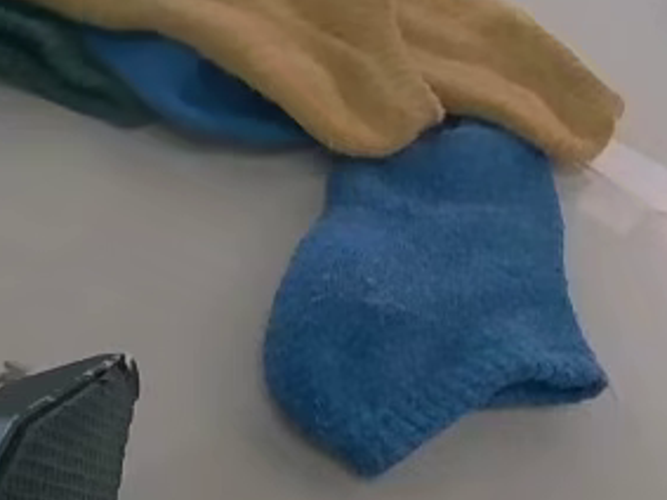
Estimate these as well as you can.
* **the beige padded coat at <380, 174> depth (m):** not in view
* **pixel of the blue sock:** <420, 298>
